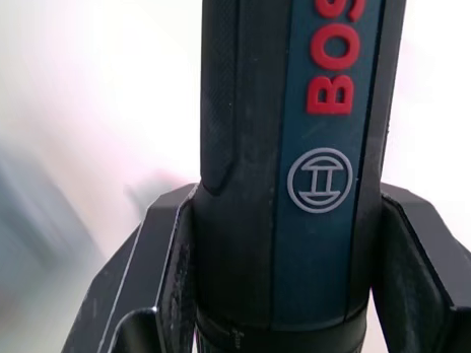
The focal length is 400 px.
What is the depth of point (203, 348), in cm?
8.5
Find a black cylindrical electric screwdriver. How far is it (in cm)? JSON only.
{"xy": [304, 0], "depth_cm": 5.9}
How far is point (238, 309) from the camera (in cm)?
7.4
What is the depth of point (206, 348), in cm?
8.3
